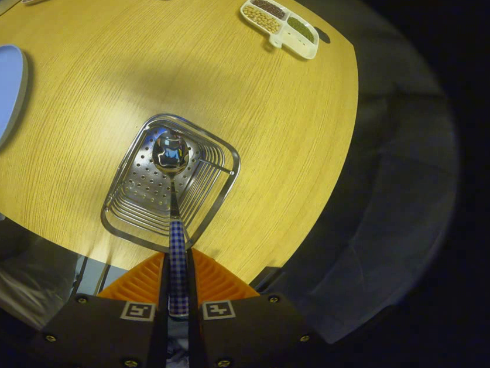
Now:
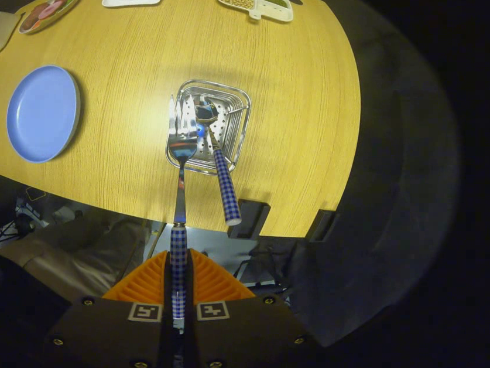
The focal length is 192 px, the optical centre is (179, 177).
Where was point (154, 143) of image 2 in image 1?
[96, 174]
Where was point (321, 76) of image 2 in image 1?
[317, 131]
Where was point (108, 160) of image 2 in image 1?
[38, 180]
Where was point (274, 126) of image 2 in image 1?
[245, 180]
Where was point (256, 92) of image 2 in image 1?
[239, 138]
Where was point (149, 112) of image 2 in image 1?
[99, 132]
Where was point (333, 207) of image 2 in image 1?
[280, 265]
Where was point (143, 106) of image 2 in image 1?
[94, 123]
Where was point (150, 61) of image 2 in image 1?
[124, 65]
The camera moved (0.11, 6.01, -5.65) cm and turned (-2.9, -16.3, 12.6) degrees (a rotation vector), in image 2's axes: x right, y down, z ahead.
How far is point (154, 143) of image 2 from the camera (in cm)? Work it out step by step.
Match in image 1: (96, 174)
Lens distortion: too large to triangulate
Estimated depth ≈ 29.7 cm
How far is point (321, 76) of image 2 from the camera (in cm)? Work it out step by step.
Match in image 1: (317, 131)
Lens distortion: too large to triangulate
Estimated depth ≈ 23.2 cm
